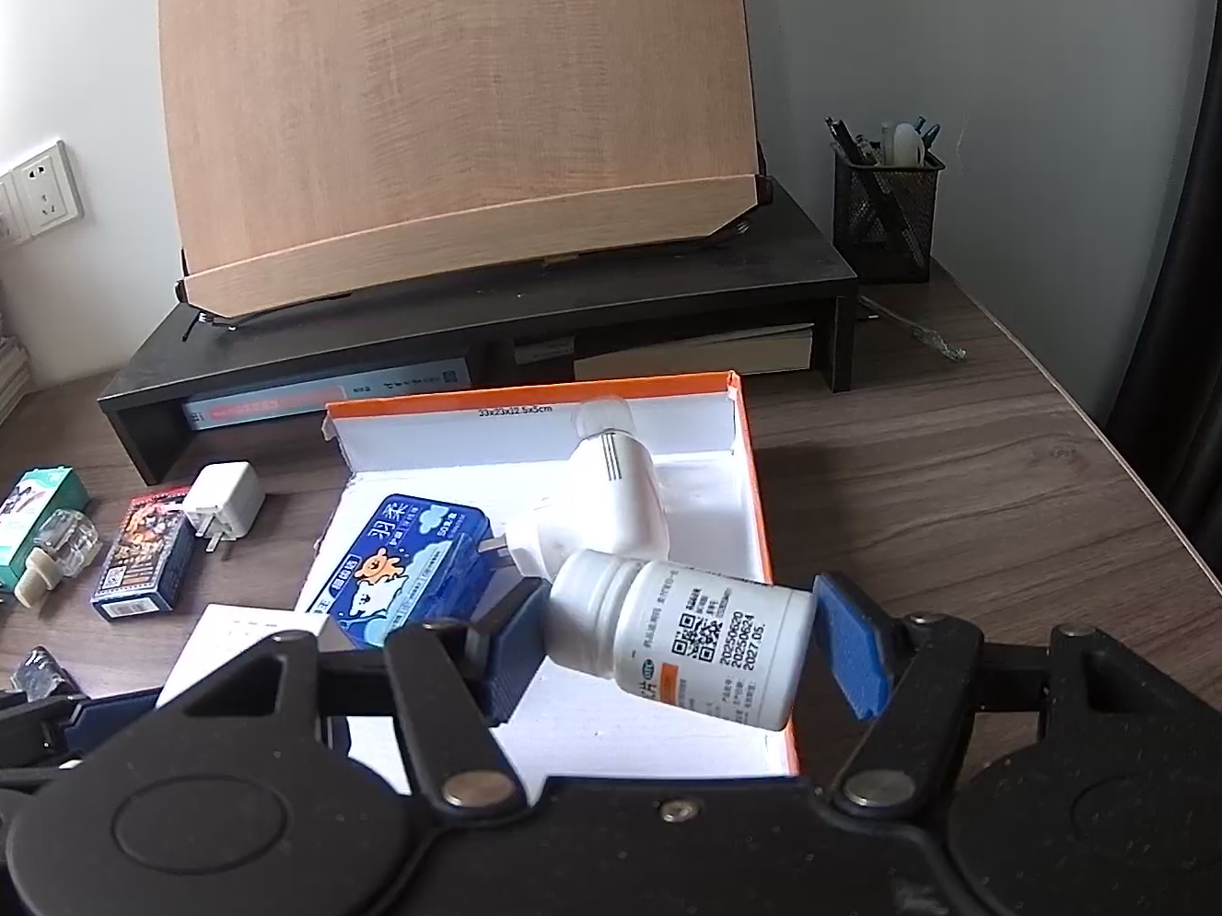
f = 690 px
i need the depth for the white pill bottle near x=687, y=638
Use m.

The depth is 0.118 m.

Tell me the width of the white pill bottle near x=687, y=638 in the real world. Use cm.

Around 2.6 cm across.

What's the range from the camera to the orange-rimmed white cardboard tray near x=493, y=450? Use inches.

The depth is 14.4 in.

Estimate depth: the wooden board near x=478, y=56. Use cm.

I'd estimate 35.4 cm.

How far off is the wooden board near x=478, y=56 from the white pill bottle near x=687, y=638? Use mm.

About 370 mm apart.

